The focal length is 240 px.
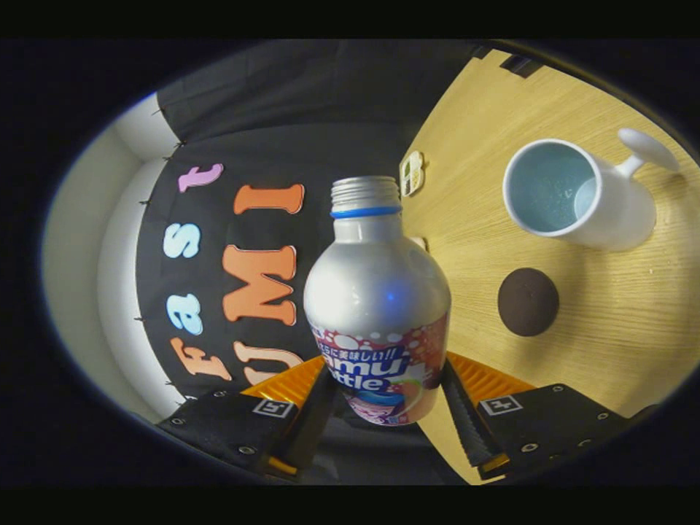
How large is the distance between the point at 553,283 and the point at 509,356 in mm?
161

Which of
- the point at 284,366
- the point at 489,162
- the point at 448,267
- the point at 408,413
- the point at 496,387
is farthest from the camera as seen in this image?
the point at 284,366

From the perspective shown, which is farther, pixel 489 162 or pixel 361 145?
pixel 361 145

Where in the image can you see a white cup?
[574, 193]

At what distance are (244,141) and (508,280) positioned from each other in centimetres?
133.0

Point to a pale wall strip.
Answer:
[89, 278]

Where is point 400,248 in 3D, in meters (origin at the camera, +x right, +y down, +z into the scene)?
(0.019, -0.007, 0.088)

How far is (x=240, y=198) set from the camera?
2.655 feet

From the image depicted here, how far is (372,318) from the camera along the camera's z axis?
77 mm

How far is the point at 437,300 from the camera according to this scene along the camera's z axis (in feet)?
0.274

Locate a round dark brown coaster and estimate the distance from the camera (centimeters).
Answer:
[528, 301], 22.1 centimeters

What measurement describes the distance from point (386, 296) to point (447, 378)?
76 millimetres

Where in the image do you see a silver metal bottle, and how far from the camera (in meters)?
[375,292], 0.079 meters

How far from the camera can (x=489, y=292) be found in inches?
12.49

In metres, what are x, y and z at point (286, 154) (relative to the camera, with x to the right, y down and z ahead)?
(-0.318, -0.650, 0.870)

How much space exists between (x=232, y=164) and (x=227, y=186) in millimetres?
178

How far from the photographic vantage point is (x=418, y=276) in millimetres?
83

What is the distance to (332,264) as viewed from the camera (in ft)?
0.291

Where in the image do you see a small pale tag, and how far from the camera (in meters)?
(412, 172), 0.678 meters

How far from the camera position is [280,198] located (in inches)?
32.33

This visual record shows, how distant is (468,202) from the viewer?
1.251 feet

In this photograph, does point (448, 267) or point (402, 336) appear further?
point (448, 267)

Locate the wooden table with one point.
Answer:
(637, 328)
